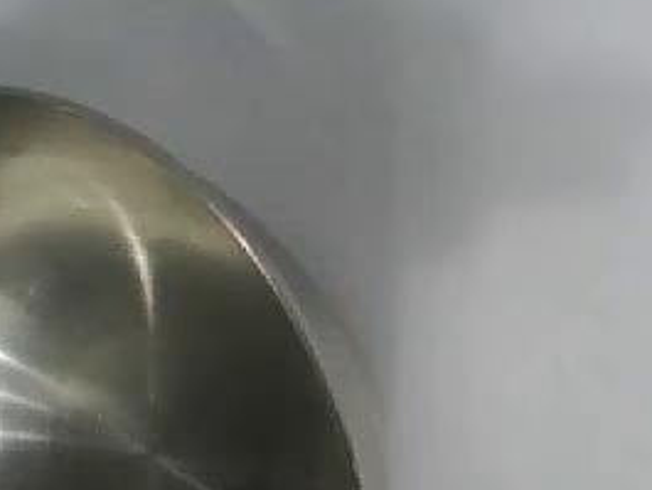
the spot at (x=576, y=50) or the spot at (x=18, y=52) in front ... the spot at (x=576, y=50)
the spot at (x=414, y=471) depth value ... 12.8 inches
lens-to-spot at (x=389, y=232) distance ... 13.0 inches
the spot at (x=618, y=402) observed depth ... 12.2 inches
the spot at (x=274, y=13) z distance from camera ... 13.5 inches
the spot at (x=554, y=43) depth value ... 12.5 inches
